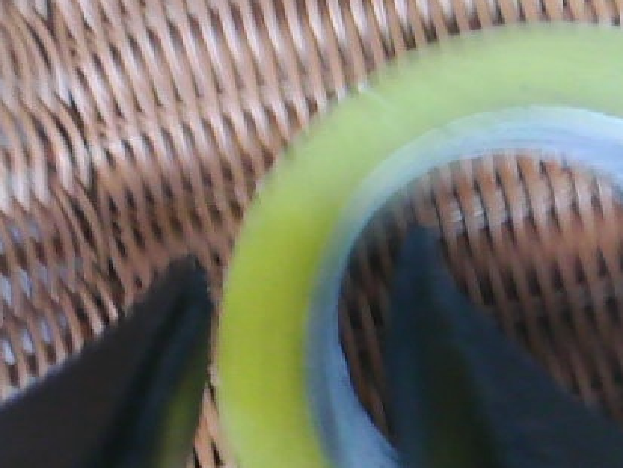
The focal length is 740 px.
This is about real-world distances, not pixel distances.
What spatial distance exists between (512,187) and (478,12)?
1.68 inches

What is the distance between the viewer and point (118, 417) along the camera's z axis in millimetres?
80

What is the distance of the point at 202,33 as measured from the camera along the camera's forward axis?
0.182 metres

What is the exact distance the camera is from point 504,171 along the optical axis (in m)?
0.176

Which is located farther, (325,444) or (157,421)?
(325,444)

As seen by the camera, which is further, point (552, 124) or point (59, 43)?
point (59, 43)

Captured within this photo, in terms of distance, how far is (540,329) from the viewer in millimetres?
177

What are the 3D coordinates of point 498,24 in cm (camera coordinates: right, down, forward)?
(4.5, -5.0, 17.2)

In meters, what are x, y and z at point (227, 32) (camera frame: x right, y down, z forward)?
(-0.021, -0.050, 0.181)

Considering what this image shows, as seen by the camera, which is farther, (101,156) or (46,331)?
(101,156)

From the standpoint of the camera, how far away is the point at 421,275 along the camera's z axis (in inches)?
4.77

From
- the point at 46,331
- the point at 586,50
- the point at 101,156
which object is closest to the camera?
the point at 586,50

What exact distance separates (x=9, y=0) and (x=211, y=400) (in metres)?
0.107

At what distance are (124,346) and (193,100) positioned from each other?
0.099m

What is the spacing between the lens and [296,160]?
0.148 metres

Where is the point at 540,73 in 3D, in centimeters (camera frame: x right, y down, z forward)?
(4.1, -2.8, 12.9)

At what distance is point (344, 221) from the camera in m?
0.145

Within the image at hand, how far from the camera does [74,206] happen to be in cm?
17.8

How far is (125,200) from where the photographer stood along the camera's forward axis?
184 mm

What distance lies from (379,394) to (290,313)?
0.163 feet

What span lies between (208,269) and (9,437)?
0.352 ft

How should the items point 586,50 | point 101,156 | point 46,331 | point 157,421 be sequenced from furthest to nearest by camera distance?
1. point 101,156
2. point 46,331
3. point 586,50
4. point 157,421

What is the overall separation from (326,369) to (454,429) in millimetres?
68
